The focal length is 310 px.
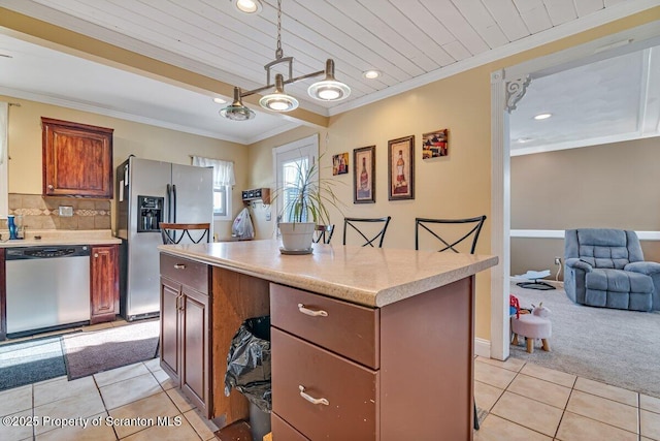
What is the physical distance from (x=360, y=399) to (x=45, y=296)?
11.8 feet

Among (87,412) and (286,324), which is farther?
(87,412)

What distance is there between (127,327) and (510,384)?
137 inches

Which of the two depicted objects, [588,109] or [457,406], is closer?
[457,406]

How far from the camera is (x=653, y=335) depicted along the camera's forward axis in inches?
116

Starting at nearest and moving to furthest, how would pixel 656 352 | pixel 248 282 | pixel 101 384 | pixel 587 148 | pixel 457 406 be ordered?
pixel 457 406 < pixel 248 282 < pixel 101 384 < pixel 656 352 < pixel 587 148

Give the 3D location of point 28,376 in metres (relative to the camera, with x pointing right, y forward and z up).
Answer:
(-2.11, 2.18, -1.09)

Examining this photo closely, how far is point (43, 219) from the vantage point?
3.47 meters

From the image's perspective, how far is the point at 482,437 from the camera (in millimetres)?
1564

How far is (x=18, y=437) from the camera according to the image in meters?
1.57

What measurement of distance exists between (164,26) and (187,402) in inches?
97.4

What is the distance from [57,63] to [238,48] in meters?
1.66

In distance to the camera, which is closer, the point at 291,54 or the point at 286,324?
the point at 286,324

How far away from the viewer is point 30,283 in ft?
9.67

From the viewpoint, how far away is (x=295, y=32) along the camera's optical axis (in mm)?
2229

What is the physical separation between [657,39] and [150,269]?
15.3 ft

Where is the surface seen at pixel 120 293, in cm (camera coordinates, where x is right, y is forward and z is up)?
(-240, 356, -84)

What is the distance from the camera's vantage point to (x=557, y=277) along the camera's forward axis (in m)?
5.37

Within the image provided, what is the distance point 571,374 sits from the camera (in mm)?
2193

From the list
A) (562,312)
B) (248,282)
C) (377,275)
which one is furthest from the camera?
(562,312)

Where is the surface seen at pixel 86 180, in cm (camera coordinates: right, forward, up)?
(-274, 351, 45)

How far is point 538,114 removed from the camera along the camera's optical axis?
12.7 ft

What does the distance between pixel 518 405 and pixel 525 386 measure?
26cm
